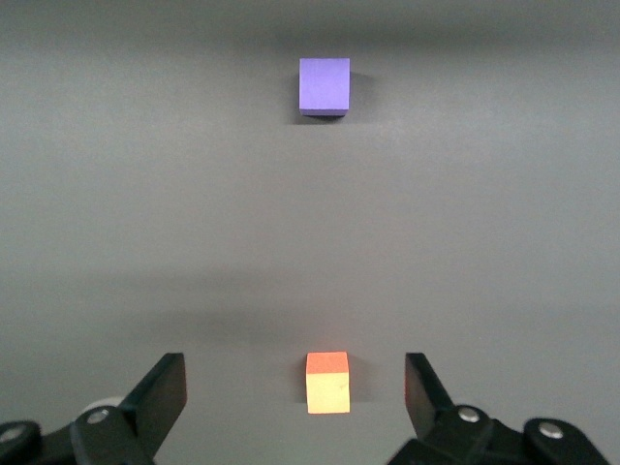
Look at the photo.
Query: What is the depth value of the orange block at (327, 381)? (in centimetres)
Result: About 52.2 centimetres from the camera.
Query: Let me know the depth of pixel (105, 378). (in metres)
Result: 0.595 metres or so.
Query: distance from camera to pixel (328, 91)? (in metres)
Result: 0.462 metres, roughly.
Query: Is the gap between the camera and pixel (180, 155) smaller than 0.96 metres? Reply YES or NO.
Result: YES
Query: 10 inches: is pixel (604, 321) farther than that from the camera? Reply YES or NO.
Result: YES
